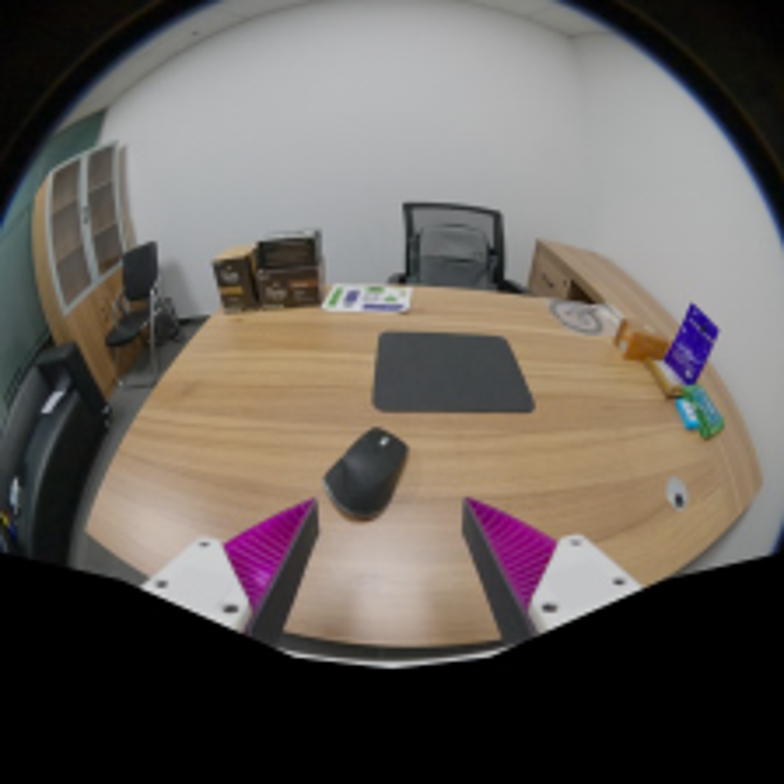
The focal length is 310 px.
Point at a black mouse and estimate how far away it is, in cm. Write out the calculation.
Location: (362, 481)
Edges: (348, 455), (390, 491)
Span in the image = sqrt((390 - 348)^2 + (491 - 455)^2) = 55 px
True span: about 6.2 cm
Distance = focal length * true span / span in the image = 310 * 6.2 / 55 = 34.9 cm
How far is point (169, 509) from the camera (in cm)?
29.9
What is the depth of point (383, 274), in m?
1.872
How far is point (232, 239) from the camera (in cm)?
169.1
